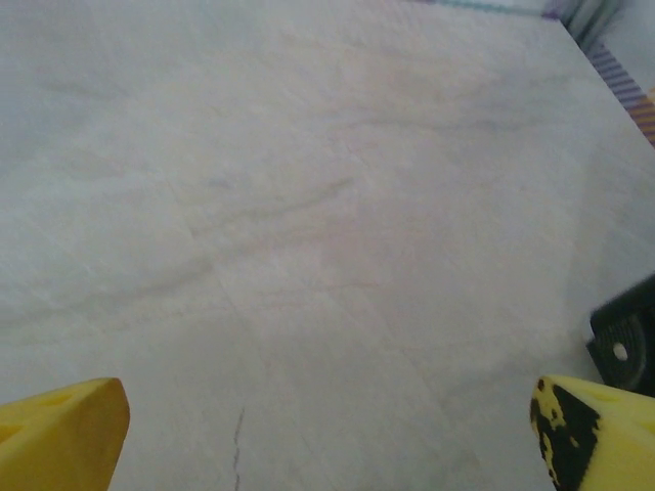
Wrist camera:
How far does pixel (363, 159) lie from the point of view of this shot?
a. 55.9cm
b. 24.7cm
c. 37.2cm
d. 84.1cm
b
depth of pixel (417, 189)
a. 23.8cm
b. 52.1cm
a
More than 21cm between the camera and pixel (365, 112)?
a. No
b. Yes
b
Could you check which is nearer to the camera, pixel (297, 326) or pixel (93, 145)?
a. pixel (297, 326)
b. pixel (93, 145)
a
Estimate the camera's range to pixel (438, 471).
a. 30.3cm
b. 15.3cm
b
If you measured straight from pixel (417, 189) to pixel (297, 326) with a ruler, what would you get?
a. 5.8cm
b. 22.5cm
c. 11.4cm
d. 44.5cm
c
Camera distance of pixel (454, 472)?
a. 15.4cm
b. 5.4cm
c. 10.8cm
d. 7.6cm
a
